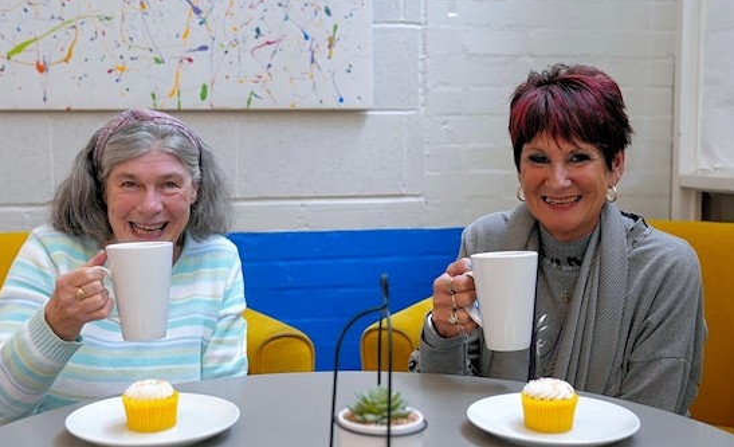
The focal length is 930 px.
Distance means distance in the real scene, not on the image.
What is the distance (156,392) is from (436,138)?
75.5 inches

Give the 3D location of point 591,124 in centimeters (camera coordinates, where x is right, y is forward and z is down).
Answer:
(42, 175, -19)

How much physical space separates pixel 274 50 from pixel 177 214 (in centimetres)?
109

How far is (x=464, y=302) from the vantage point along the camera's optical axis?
1437 millimetres

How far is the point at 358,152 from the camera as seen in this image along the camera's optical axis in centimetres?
287

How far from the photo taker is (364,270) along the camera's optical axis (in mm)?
2871

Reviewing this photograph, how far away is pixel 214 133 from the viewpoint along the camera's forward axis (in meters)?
2.75

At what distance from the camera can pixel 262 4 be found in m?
2.72

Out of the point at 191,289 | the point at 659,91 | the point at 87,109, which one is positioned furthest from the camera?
the point at 659,91

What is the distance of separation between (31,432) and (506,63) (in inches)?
85.1

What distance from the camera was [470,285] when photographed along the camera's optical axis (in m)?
1.43

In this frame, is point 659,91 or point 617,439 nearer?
point 617,439

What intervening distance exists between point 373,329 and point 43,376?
0.83 metres

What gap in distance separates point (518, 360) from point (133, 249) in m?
0.79

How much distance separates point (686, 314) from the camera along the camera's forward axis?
1691mm

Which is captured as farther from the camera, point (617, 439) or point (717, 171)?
point (717, 171)

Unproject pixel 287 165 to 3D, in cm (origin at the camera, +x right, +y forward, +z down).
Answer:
(-24, 282, -18)

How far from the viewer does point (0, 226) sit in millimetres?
2632

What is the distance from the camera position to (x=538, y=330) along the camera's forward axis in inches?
70.0

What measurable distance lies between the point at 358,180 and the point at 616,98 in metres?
1.20

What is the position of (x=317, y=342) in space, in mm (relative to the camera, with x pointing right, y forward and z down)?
(-153, 2865, 369)

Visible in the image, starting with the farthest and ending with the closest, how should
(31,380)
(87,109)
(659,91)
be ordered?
(659,91) → (87,109) → (31,380)

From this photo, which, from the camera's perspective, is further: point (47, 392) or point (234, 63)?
point (234, 63)
